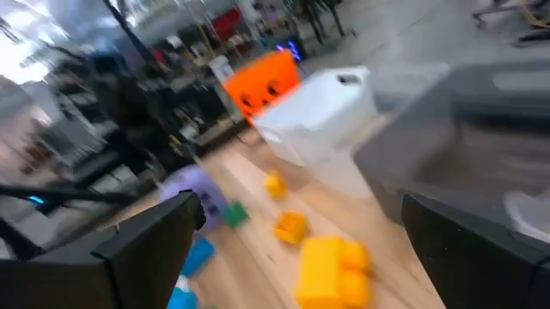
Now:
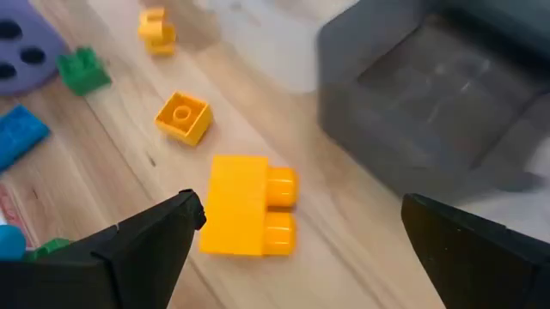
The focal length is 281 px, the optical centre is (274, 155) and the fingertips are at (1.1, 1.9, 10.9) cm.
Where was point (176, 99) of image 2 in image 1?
[283, 214]
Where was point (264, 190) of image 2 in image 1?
[337, 257]
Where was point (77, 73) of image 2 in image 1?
[231, 214]
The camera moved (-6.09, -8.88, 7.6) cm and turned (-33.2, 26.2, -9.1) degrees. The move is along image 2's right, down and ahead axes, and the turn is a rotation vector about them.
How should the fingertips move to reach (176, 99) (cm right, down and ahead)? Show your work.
Match in image 1: (283, 214)
Lens distortion: small
Without the rotation = (283, 214) rotated by (33.2, -26.2, 9.1) degrees = (143, 29)
Disparity in y = 29 - 99 = -70 px
Pixels from centre = 29 - 155 = -126 px
Depth = (focal length * move down - pixels from centre * move ahead) / disparity = (281 * (-8.88) - (-126) * 7.6) / (-70) = (-2495.28 - (-957.6)) / (-70) = -1537.68 / (-70) = 22.0 cm
Right of the camera = (x - centre x) * depth / focal length = (176 - 274) * 22.0 / 281 = -7.7 cm
Down from the camera = (y - centre y) * depth / focal length = (99 - 155) * 22.0 / 281 = -4.4 cm
Offset = (right, down, depth) - fingertips = (-7.7, -4.4, 22.0) - (1.1, 1.9, 10.9) = (-8.8, -6.3, 11.1) cm
Would closing now pinch that exact spot? no
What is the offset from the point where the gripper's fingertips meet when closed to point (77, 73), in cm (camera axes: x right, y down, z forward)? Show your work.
Match in image 1: (231, 214)
Lens distortion: small
Without the rotation = (231, 214) rotated by (33.2, -26.2, 9.1) degrees = (69, 13)
Disparity in y = 13 - 73 = -60 px
Pixels from centre = 13 - 155 = -142 px
Depth = (focal length * move down - pixels from centre * move ahead) / disparity = (281 * (-8.88) - (-142) * 7.6) / (-60) = (-2495.28 - (-1079.2)) / (-60) = -1416.08 / (-60) = 23.6 cm
Right of the camera: about -16.7 cm
Down from the camera: about -7.0 cm
Offset = (right, down, depth) - fingertips = (-16.7, -7.0, 23.6) - (1.1, 1.9, 10.9) = (-17.8, -8.9, 12.7) cm
Would closing now pinch that exact spot? no
